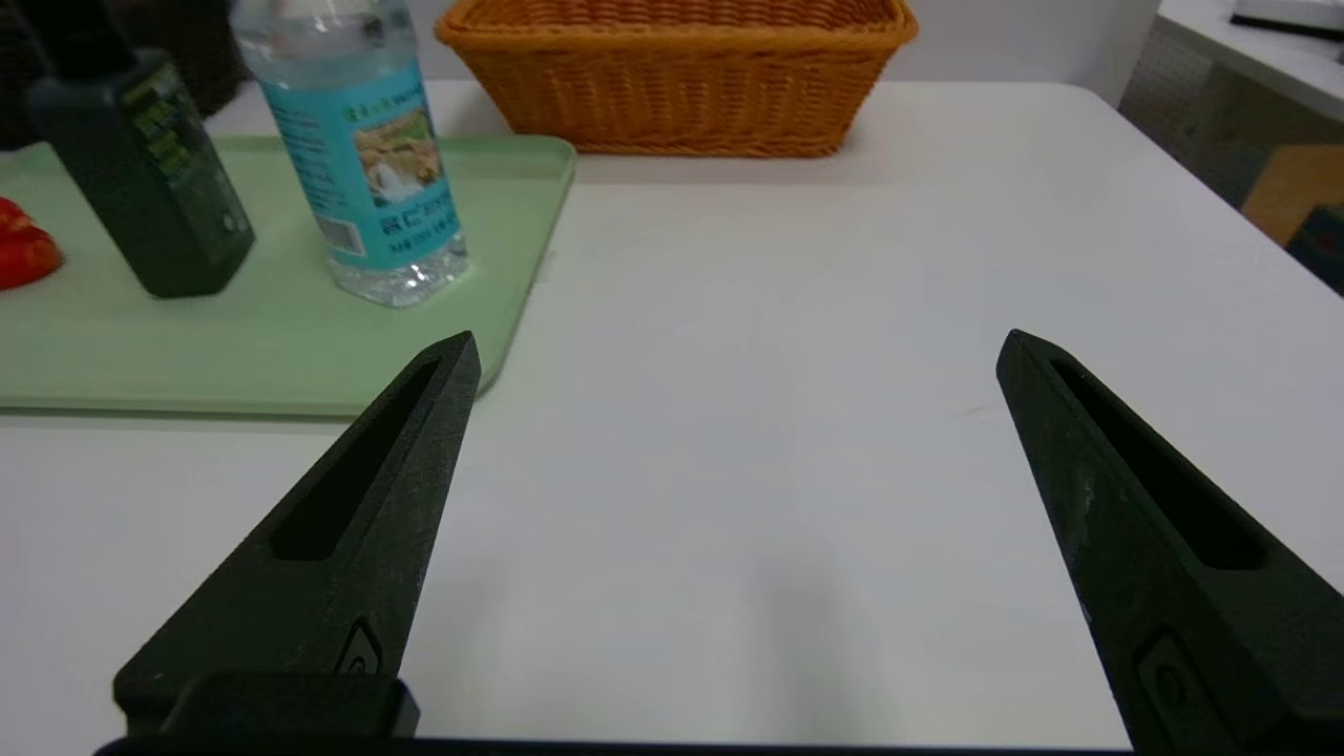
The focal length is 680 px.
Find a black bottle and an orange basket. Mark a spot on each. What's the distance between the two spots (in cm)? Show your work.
Black bottle: at (142, 168), depth ≈ 29.4 cm
Orange basket: at (678, 79), depth ≈ 41.3 cm
Offset across the image ≈ 25.1 cm
Depth offset = 41.3 − 29.4 = 11.9 cm
Straight-line distance = √(offset across the image² + depth offset²) = √(25.1² + 11.9²) = 27.8 cm
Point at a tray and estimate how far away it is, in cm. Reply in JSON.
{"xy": [263, 358], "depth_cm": 30.3}
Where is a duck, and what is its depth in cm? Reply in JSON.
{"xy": [21, 246], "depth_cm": 34.3}
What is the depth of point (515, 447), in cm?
26.4
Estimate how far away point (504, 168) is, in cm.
44.3
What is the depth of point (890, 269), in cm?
35.4
